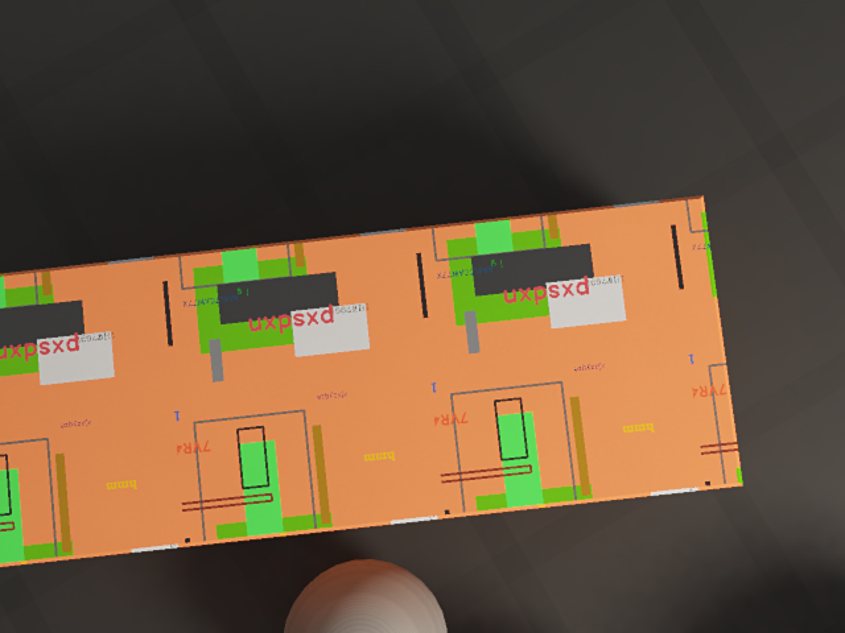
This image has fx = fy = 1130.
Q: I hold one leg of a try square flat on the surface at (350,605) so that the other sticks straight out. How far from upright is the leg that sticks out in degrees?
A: ~37 degrees
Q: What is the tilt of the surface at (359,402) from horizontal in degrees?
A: ~0 degrees
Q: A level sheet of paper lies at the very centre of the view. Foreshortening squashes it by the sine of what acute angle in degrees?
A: ~84 degrees
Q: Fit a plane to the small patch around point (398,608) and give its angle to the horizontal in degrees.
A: ~43 degrees
